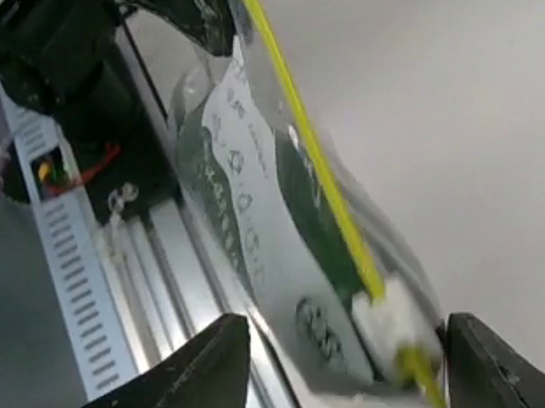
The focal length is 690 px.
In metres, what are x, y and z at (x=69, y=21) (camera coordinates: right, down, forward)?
(-0.137, -0.124, 0.496)

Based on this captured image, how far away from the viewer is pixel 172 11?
196 millimetres

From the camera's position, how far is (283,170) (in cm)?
15.3

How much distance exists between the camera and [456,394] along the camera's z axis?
13.2cm

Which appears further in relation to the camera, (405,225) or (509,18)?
(509,18)

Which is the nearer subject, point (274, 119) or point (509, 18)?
point (274, 119)

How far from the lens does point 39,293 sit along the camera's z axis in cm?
55.3

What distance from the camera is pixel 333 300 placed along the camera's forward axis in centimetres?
13.6

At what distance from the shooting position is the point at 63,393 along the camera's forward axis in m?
0.503

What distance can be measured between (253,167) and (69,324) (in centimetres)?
40.6

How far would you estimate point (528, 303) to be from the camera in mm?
431

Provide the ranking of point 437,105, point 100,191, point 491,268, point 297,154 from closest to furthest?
point 297,154 → point 491,268 → point 437,105 → point 100,191

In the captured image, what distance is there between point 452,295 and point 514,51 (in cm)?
21.3

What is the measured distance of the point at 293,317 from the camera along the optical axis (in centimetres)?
14.8

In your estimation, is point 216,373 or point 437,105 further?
point 437,105

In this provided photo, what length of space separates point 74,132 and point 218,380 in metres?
0.492

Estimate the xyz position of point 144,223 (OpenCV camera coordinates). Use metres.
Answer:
(-0.098, 0.016, 0.554)

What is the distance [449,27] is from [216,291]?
0.288 meters

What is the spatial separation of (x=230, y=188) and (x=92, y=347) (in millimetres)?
377

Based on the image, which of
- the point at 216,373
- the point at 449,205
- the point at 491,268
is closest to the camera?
the point at 216,373

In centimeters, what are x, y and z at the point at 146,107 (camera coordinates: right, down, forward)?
(-10.6, -8.2, 61.1)

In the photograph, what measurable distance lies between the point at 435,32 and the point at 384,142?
11.4 centimetres

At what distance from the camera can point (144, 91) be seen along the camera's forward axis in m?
0.625
